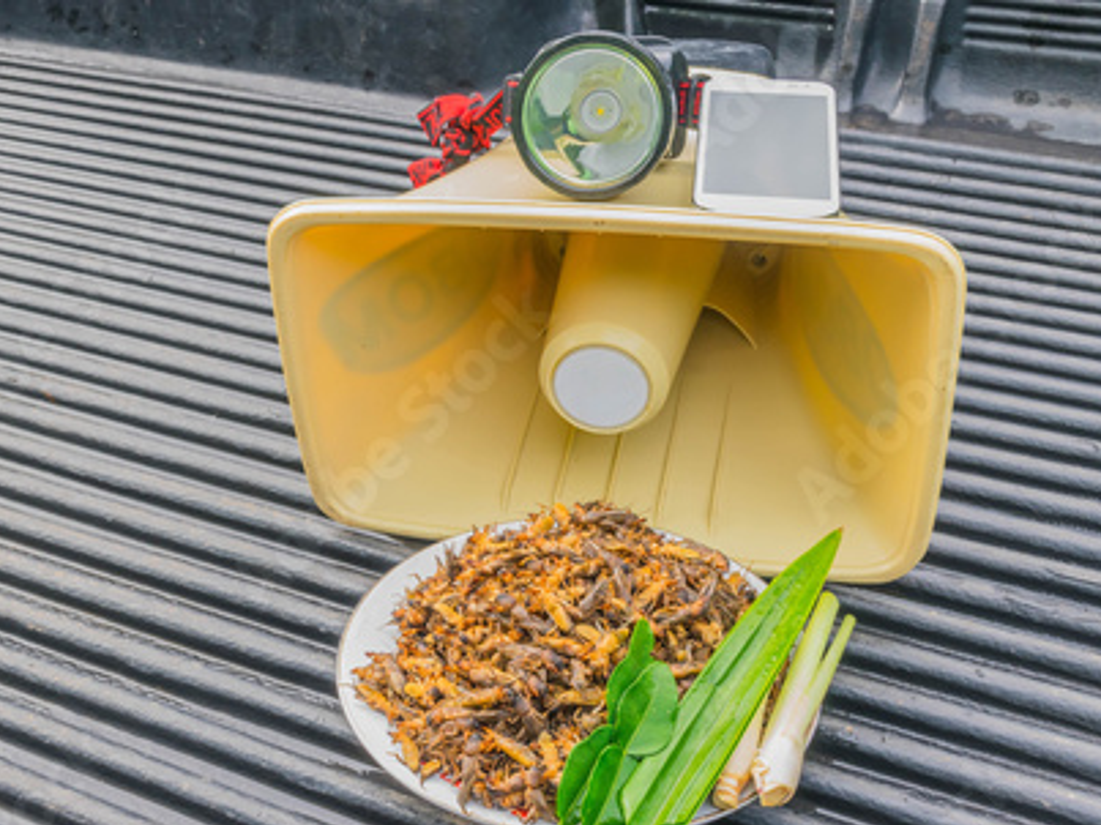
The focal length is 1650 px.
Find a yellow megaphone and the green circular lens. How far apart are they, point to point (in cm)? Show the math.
Yellow megaphone: pixel (618, 361), depth ~ 80.0 cm
Green circular lens: pixel (594, 118), depth ~ 79.7 cm
Difference in the image plane ~ 11.8 cm
Depth difference = 80.0 - 79.7 = 0.3 cm
Distance = sqrt(difference in the image plane**2 + depth difference**2) = sqrt(11.8**2 + 0.3**2) = 11.8 cm
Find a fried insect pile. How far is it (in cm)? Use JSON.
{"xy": [539, 646], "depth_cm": 72.7}
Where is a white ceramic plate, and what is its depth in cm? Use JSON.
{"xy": [375, 725], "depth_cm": 72.7}
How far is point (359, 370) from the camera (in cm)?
83.8
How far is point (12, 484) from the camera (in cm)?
94.6
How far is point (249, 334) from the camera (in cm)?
105.3
